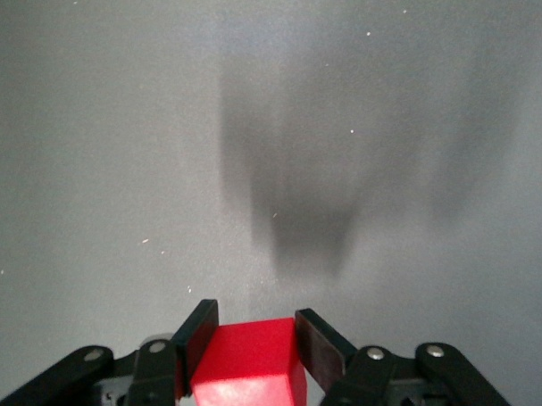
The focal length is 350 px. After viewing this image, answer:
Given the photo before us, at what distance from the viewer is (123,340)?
234mm

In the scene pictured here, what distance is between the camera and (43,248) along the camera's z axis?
0.219 metres

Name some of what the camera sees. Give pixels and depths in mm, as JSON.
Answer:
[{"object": "red cube", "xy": [251, 365], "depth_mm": 120}]

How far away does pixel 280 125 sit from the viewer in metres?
0.179

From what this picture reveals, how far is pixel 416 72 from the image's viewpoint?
0.164m

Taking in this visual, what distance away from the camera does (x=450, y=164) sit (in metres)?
0.175

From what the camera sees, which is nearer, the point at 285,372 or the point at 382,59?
the point at 285,372

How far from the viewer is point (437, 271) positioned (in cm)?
19.3

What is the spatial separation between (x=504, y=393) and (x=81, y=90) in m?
0.304

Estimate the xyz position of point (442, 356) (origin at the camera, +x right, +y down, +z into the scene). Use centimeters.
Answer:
(5.1, 4.6, 10.2)

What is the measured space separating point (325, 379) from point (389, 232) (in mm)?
114

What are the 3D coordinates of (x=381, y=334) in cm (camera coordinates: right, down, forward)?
(6.7, 8.0, 20.8)

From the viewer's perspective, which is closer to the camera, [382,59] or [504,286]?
[382,59]

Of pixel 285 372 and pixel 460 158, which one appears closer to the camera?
pixel 285 372

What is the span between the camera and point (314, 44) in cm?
16.6

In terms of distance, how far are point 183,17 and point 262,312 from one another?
0.170 m

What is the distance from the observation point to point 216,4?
16.6 centimetres

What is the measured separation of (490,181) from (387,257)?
0.065m
